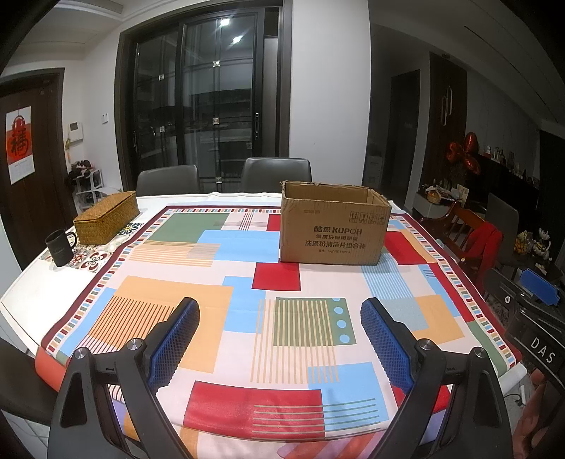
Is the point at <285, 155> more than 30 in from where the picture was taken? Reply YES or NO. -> YES
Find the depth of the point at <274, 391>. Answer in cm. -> roughly 24 cm
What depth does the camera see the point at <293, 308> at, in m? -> roughly 0.38 m
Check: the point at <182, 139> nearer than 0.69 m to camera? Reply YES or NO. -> NO
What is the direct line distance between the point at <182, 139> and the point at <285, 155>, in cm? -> roughly 90 cm
